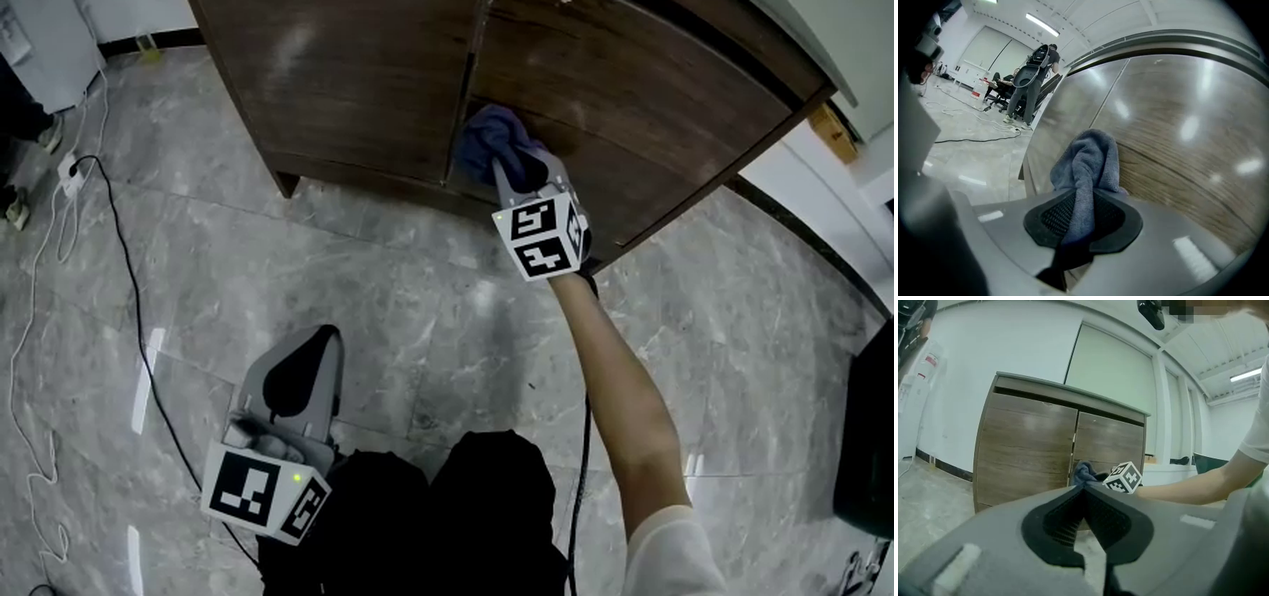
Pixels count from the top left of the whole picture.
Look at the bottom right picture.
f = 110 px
By my estimate, the locker located at (x=1030, y=447) is 38 centimeters from the camera.
Of the two, the surface at (x=1164, y=456) and the surface at (x=1089, y=409), the farther is the surface at (x=1164, y=456).
Seen from the camera, the surface at (x=1072, y=393) lies at a depth of 41 centimeters.
The surface at (x=1177, y=478) sits 151 centimeters from the camera.
